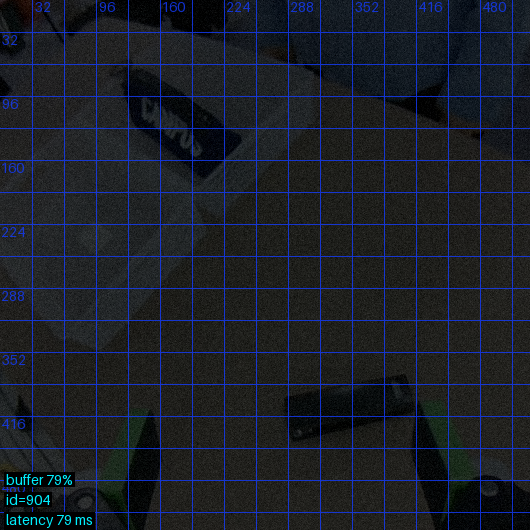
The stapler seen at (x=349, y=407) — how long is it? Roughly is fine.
~115 mm
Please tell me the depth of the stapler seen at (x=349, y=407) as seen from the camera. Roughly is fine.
~402 mm
